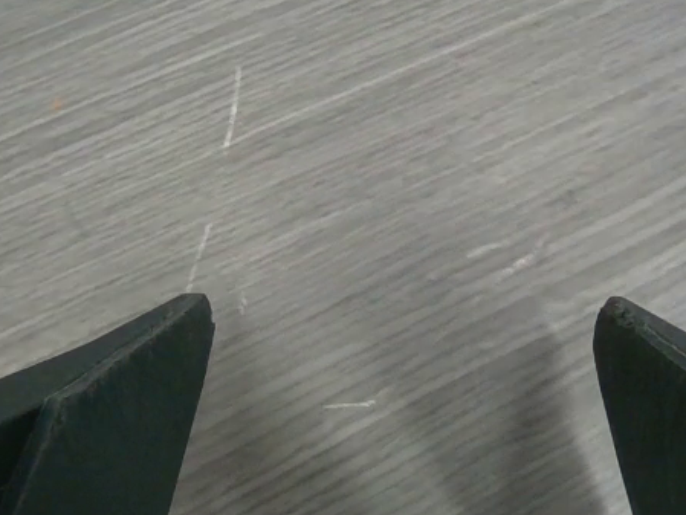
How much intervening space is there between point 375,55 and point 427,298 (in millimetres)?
80

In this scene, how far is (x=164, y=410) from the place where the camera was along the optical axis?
128mm

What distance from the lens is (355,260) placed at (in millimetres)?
183

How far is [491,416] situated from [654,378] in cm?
6.3

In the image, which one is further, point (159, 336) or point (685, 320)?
point (685, 320)

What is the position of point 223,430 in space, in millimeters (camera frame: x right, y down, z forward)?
(-29, 43, 171)

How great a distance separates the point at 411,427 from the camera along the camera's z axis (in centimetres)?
16.8

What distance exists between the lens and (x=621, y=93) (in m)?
0.195

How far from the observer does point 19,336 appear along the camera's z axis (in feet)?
0.600

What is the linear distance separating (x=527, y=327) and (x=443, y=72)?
0.274ft

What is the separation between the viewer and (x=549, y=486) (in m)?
0.160

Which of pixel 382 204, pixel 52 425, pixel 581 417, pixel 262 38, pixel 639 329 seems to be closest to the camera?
pixel 52 425

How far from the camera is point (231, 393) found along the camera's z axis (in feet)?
0.570

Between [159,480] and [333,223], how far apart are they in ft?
0.279

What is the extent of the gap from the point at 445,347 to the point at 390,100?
0.254 feet

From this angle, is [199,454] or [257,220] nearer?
[199,454]

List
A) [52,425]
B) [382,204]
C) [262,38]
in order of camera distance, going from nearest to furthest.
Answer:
1. [52,425]
2. [382,204]
3. [262,38]

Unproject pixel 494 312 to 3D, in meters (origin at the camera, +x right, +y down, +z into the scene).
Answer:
(0.041, 0.015, 0.176)

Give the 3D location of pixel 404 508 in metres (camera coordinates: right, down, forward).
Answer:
(0.015, 0.060, 0.161)

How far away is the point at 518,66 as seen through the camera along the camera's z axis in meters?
0.201

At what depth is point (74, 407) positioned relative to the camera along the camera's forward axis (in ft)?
0.311

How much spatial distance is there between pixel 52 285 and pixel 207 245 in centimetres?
4.2

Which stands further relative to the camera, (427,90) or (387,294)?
(427,90)
